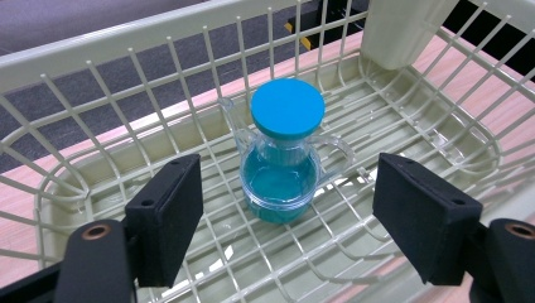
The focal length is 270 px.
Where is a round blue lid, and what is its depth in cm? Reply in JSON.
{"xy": [287, 102], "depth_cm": 15.8}
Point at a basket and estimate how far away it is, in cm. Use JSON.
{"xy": [440, 111], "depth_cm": 29.3}
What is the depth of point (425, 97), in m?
0.30
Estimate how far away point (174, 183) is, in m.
0.08
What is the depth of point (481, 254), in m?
0.06
